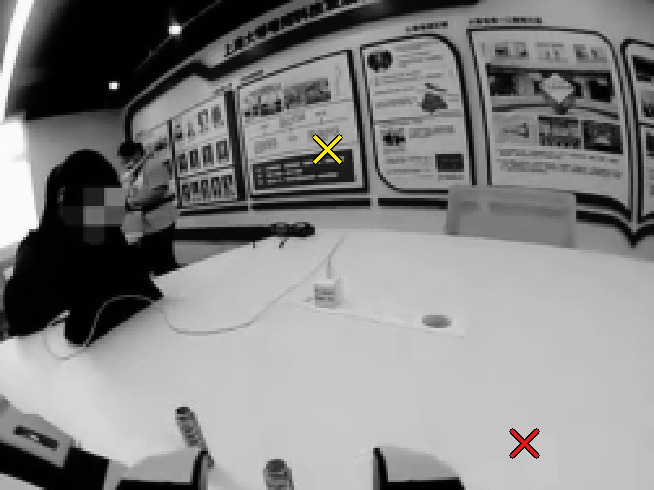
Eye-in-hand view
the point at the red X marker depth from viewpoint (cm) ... 20
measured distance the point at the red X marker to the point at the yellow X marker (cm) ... 242
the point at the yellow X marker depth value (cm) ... 245
